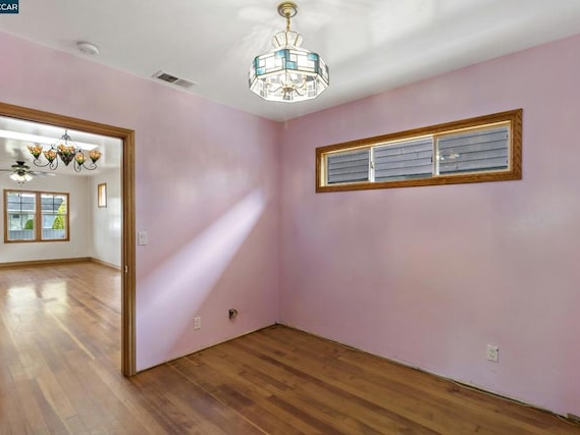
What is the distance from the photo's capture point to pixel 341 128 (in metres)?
3.41

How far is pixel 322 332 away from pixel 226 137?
2575 mm

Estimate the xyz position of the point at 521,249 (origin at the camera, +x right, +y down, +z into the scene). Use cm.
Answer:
(179, 24, 233)

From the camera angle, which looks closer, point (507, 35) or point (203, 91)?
point (507, 35)

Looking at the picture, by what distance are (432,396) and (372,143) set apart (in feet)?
7.73

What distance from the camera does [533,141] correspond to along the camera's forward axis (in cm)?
226

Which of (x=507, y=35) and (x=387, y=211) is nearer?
(x=507, y=35)

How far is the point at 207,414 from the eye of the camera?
7.25ft

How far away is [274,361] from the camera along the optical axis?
3.03 meters

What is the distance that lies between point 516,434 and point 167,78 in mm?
3882

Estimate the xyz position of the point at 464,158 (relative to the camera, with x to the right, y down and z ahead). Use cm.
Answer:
(153, -52, 265)

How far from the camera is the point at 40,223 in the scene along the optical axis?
8629mm

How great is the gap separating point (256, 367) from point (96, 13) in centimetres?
304

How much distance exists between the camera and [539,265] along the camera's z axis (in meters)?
2.25

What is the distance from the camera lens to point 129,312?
2718 millimetres

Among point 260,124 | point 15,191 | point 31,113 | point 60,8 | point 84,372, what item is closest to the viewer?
point 60,8

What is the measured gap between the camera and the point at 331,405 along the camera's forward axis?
2.30 meters

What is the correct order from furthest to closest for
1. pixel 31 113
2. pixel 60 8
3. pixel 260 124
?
pixel 260 124, pixel 31 113, pixel 60 8

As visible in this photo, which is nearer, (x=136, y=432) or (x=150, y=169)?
(x=136, y=432)

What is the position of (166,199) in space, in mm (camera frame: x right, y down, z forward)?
(-1219, -182, 2979)

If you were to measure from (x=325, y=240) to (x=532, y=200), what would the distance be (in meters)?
1.95

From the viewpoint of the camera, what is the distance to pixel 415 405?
229 cm

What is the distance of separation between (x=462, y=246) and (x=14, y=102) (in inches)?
142
